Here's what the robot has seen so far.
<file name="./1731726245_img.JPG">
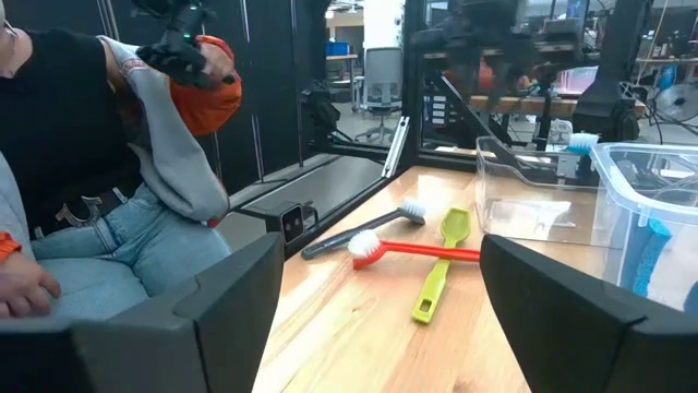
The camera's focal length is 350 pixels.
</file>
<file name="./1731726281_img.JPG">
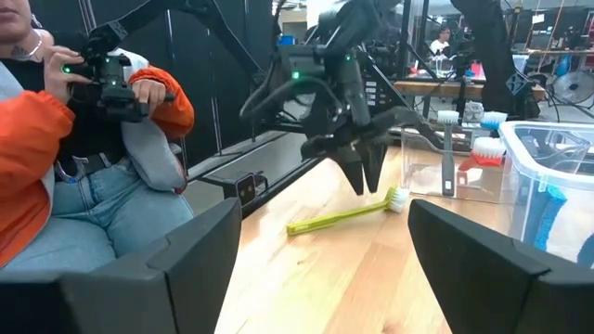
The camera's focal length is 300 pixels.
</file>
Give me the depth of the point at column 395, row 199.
Roughly 0.468 meters.

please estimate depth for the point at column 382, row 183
Roughly 0.565 meters.

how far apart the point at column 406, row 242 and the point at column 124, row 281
Roughly 0.392 meters.

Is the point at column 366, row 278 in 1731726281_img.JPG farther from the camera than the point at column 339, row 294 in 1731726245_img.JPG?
No.

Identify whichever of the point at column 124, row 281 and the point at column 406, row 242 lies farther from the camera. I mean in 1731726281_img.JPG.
The point at column 406, row 242.

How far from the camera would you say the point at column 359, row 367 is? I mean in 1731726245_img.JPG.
Roughly 0.298 meters.

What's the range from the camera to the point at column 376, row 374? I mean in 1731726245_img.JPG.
Roughly 0.291 meters.

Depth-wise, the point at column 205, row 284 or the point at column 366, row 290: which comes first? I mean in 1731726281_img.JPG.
The point at column 205, row 284.

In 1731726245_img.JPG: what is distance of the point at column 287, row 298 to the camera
Roughly 0.386 meters.

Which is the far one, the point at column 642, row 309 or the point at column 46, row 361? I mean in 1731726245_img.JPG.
The point at column 642, row 309.

